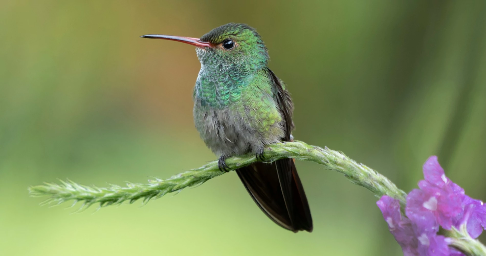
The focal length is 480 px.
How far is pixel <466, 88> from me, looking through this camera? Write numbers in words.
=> sixteen centimetres
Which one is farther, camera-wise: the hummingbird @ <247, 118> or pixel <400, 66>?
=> pixel <400, 66>
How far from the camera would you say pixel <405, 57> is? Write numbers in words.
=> twenty centimetres
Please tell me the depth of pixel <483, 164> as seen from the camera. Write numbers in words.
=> sixteen centimetres
